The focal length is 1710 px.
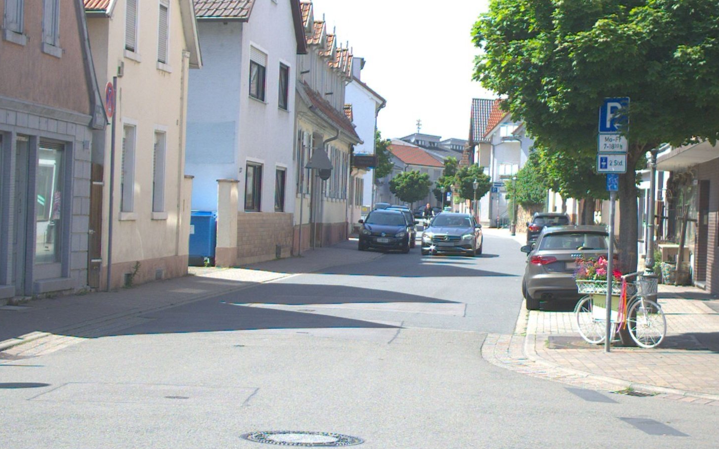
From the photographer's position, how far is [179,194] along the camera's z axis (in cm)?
3286

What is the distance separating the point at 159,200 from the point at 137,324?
9076 millimetres

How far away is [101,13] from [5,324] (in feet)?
24.1

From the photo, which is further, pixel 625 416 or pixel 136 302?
pixel 136 302

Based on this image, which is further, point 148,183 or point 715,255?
point 715,255

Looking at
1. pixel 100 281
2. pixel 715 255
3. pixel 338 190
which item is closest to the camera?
pixel 100 281

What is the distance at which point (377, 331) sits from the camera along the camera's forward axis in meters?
22.5

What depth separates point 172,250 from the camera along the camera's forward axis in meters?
32.3

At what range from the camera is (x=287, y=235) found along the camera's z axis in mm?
45884

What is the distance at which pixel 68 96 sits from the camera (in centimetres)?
2536

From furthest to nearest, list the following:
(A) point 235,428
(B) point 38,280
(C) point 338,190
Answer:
(C) point 338,190 > (B) point 38,280 > (A) point 235,428

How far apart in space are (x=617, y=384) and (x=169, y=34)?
16.1 metres

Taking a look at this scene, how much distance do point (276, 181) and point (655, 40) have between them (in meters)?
25.1

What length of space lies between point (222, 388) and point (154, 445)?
4001 mm

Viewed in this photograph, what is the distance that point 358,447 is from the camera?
10.7 metres

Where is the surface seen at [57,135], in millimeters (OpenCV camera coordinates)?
(-4424, -1296, 25013)

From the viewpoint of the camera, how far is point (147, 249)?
99.7 ft

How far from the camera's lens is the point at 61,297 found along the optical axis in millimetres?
25248

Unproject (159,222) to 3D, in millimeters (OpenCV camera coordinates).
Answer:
(-3676, -34, 31282)

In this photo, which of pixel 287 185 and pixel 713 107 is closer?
pixel 713 107

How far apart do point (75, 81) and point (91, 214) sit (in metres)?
2.30

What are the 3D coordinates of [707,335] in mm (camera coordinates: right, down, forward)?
(4635, 1472, 22701)

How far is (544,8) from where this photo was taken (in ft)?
67.8
